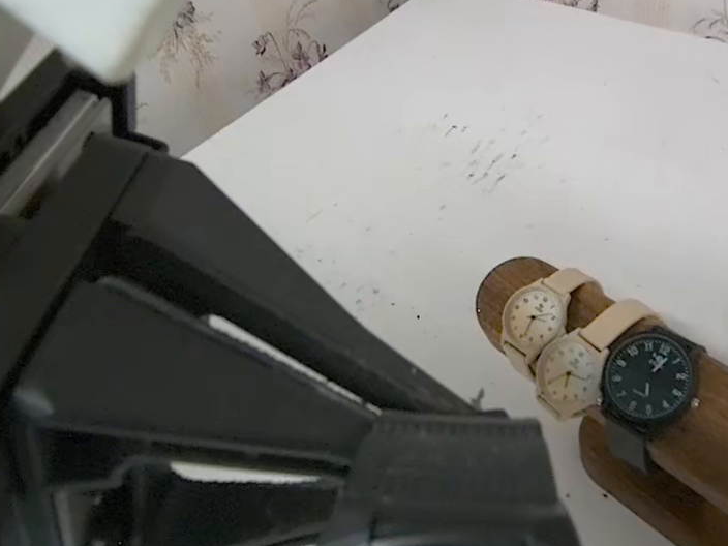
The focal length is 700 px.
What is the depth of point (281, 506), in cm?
13.5
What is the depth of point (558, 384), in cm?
32.4
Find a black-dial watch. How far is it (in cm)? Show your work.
Position in the image: (656, 361)
Edge pixels: (601, 394), (696, 402)
Apparent size = √((696 - 601)² + (402 - 394)²) = 95 px
True size ≈ 4.0 cm
Distance from the camera = focal length × true size / apparent size = 700 × 4.0 / 95 = 29.5 cm
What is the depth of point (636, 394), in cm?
30.7
